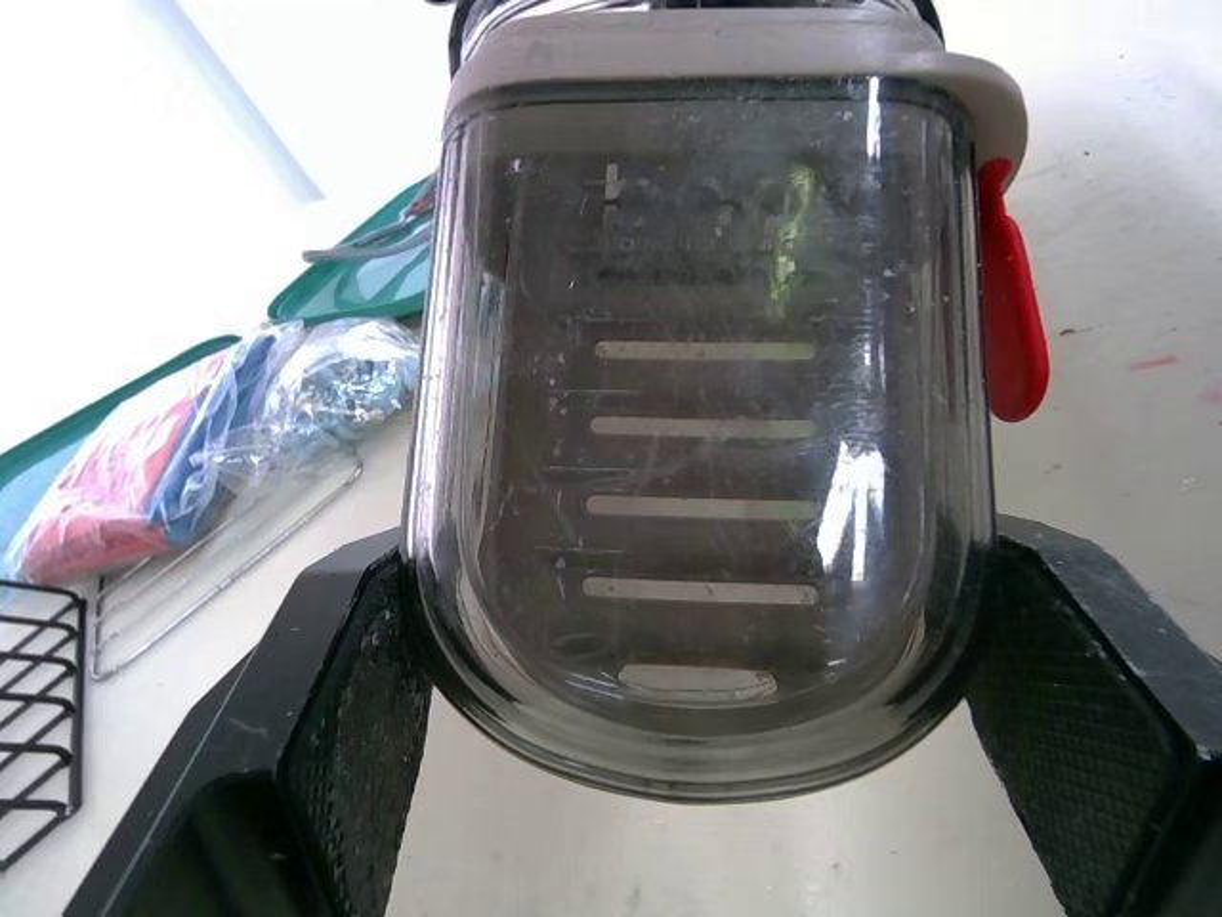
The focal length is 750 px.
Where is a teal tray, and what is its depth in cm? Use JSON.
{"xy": [363, 279], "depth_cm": 53.8}
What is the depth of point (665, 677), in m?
0.077
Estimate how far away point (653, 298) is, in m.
0.081
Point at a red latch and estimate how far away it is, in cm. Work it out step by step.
Position in the image: (1011, 287)
Edges: (1003, 159), (1021, 420)
Size in pixels = √((1021 - 1003)² + (420 - 159)²) = 262 px
True size ≈ 3.0 cm
Distance from the camera = focal length · true size / size in pixels = 750 · 3.0 / 262 = 8.6 cm
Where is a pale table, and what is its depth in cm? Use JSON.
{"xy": [1127, 170], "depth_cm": 26.6}
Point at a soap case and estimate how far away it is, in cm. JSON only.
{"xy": [697, 440], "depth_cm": 7.9}
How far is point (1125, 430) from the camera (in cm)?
19.5
